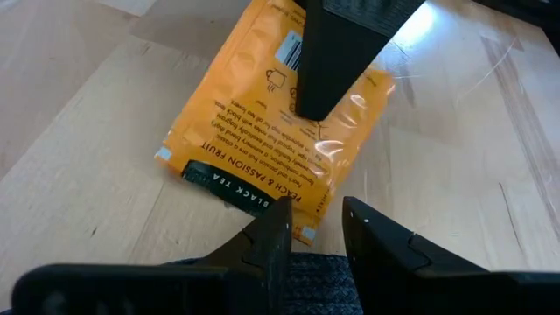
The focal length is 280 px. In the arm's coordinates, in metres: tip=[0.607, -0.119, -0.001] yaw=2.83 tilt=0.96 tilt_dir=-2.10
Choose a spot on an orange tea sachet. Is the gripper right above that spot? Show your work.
Orange tea sachet: at (254, 131)
Where the gripper would land: (307, 211)
Offset right in the picture ≈ -0.024 m
Offset up in the picture ≈ 0.026 m
Picture right, in the arm's axes = (cos(yaw), sin(yaw)) = (cos(2.83), sin(2.83)) = (-0.952, 0.307)
Picture up, in the arm's axes = (-sin(yaw), cos(yaw)) = (-0.307, -0.952)
Move = offset right · picture right + offset up · picture up = -0.024 · (-0.952, 0.307) + 0.026 · (-0.307, -0.952) = (0.015, -0.032) m
New position = tip + move = (0.607, -0.119) + (0.015, -0.032) = (0.622, -0.151) m
Length of the move = √(0.015² + (-0.032)²) = 0.035 m
Lined up (within 0.02 m)? 0.035 ≥ 0.02, so no
